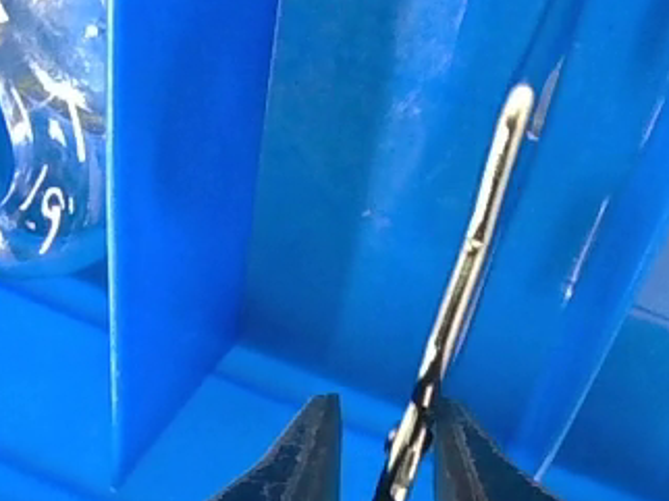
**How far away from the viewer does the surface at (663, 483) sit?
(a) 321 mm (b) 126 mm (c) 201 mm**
(c)

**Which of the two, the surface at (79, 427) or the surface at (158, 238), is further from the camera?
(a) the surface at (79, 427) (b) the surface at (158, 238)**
(a)

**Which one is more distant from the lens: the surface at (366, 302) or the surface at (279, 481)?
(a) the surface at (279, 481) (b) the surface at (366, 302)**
(b)

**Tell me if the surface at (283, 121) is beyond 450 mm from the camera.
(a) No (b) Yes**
(a)

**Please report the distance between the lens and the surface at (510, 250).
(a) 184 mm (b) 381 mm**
(a)

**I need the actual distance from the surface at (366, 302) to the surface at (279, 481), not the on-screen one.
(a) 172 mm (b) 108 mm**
(b)

